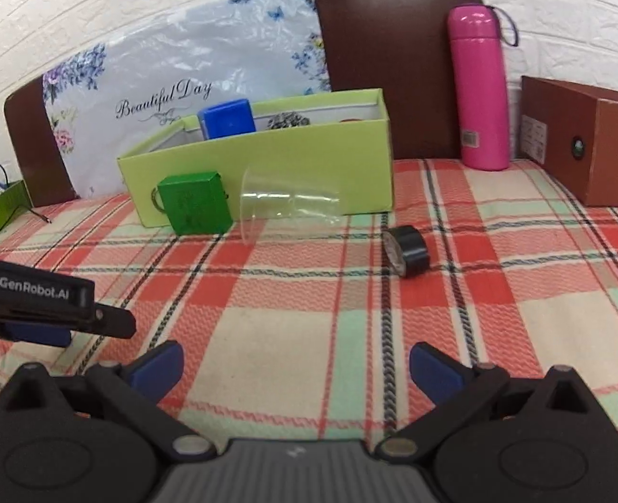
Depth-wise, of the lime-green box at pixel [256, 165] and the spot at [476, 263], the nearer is the spot at [476, 263].
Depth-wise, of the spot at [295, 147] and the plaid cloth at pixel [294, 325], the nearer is the plaid cloth at pixel [294, 325].
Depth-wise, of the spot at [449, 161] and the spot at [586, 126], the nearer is the spot at [586, 126].
